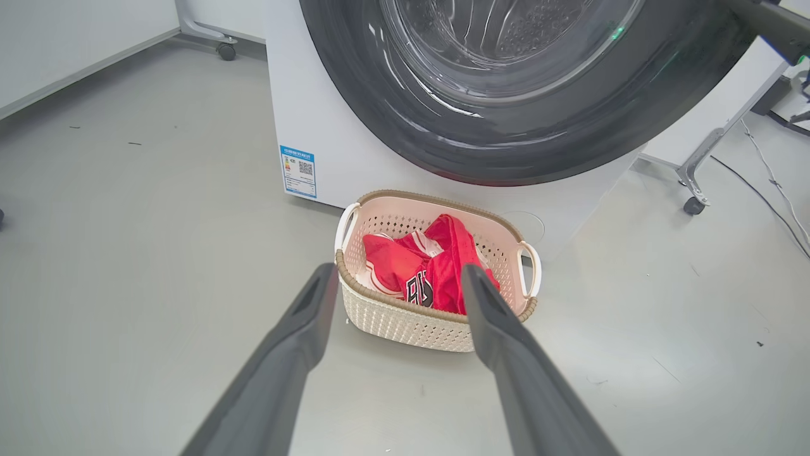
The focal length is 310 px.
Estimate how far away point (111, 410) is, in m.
0.339
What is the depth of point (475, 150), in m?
0.469
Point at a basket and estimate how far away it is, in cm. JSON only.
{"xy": [392, 213], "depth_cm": 54.1}
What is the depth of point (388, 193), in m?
0.515
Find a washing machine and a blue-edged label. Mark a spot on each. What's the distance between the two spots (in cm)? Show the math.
Washing machine: at (488, 103), depth ≈ 45.3 cm
Blue-edged label: at (296, 159), depth ≈ 59.6 cm
Offset across the image ≈ 33.5 cm
Depth offset = 59.6 - 45.3 = 14.3 cm
Distance = √(offset across the image² + depth offset²) = √(33.5² + 14.3²) = 36.4 cm
